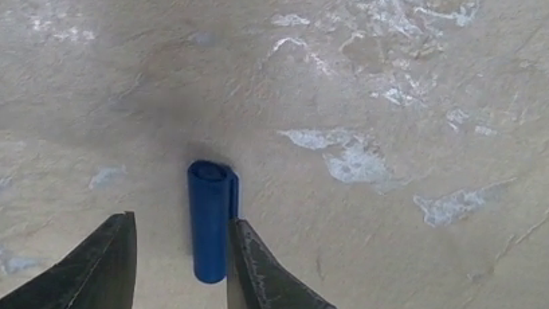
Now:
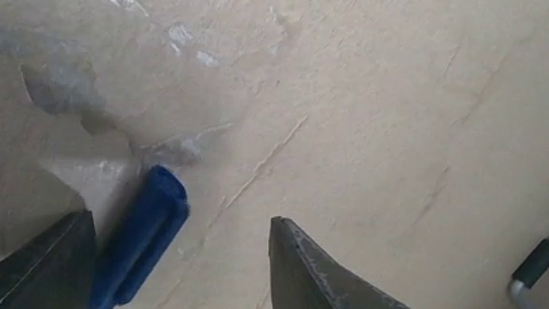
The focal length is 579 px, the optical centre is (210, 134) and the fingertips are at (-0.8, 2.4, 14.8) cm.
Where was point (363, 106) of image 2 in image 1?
out of view
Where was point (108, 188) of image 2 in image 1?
[399, 231]
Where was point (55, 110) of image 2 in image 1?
[352, 180]
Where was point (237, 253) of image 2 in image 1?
[530, 280]
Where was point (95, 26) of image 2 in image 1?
[380, 120]
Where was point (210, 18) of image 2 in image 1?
[486, 99]
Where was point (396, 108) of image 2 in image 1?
out of view
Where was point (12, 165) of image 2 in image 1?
[323, 218]
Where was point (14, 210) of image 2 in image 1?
[326, 246]
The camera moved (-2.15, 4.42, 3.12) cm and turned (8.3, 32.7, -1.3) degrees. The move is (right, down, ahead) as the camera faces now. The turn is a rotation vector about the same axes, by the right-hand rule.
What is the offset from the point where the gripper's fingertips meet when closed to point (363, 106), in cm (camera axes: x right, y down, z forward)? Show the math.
In image 1: out of view, so can't triangulate
Estimated depth ≈ 18.3 cm
Right of the camera = (x - centre x) · depth / focal length = (363 - 210) · 18.3 / 579 = 4.8 cm
Down from the camera = (y - centre y) · depth / focal length = (106 - 134) · 18.3 / 579 = -0.9 cm
From the fingertips = (right, down, depth) - fingertips = (4.8, -0.9, 18.3) - (-0.8, 2.4, 14.8) = (5.6, -3.3, 3.5) cm
If I closed now, would that point be between the fingertips? no
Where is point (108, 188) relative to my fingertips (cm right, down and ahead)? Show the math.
In image 1: (399, 231)
Lens distortion: small
With the camera's turn undone = (399, 231) rotated by (-8.3, -32.7, 1.3) degrees = (56, 320)
Parallax in y = 320 - 188 = 132 px
Pixels from centre = 320 - 134 = 186 px
Depth = (focal length · move down - pixels from centre · move ahead) / parallax = (579 · 4.42 - 186 · 3.12) / 132 = (2559.18 - 580.32) / 132 = 1978.86 / 132 = 15.0 cm
Right of the camera = (x - centre x) · depth / focal length = (108 - 210) · 15.0 / 579 = -2.6 cm
Down from the camera = (y - centre y) · depth / focal length = (188 - 134) · 15.0 / 579 = 1.4 cm
From the fingertips = (right, down, depth) - fingertips = (-2.6, 1.4, 15.0) - (-0.8, 2.4, 14.8) = (-1.8, -1.0, 0.2) cm
If I closed now, would that point be between the fingertips? maybe
